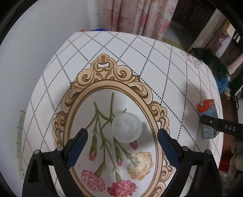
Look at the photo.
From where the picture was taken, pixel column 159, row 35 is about 63.3 cm away.
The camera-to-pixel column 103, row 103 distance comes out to 15.2 cm.
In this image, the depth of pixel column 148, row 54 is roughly 20.0 cm.
